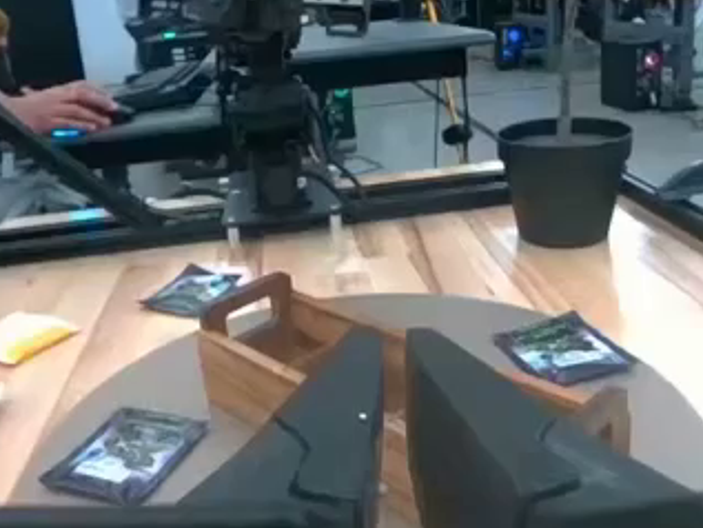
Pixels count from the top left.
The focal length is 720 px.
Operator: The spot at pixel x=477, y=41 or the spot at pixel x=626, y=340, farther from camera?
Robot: The spot at pixel x=477, y=41.
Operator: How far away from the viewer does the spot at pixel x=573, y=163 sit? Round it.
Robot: ~24 inches.
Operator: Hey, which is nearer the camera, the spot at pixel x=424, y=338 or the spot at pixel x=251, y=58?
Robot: The spot at pixel x=424, y=338.
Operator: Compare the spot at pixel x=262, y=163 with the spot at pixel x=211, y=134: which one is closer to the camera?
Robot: The spot at pixel x=262, y=163.
